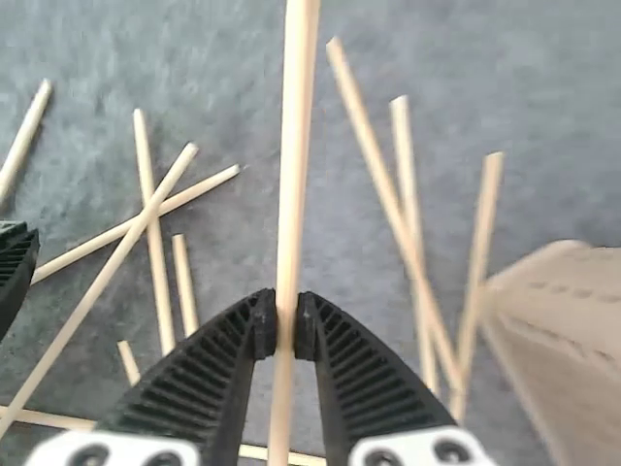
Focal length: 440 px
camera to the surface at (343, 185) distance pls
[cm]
23.9

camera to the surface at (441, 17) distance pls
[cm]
24.0

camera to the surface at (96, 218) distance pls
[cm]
23.5

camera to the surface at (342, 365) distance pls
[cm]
10.2

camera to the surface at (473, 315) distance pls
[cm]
24.0

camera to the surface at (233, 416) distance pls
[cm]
9.3

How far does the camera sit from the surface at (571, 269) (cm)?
21.3

